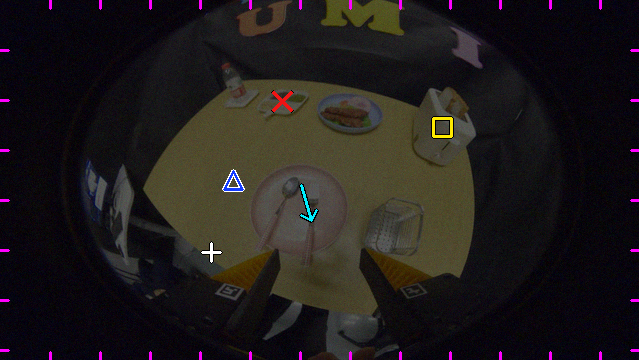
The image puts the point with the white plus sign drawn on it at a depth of 0.272 meters.
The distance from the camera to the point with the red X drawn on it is 0.478 meters.
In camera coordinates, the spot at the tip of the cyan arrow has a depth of 0.307 meters.
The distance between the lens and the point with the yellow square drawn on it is 0.264 meters.
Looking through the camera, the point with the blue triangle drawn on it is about 0.356 meters away.
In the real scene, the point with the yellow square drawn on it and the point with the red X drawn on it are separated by 0.495 meters, point to point.
